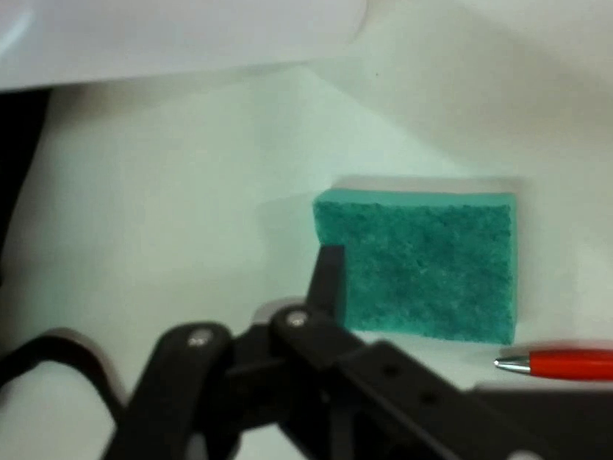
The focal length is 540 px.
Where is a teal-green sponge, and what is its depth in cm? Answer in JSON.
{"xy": [436, 269], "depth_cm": 21.8}
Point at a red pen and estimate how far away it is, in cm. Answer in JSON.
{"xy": [578, 366], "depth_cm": 22.1}
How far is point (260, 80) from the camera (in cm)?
23.4
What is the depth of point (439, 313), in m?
0.22
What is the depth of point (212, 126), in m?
0.25
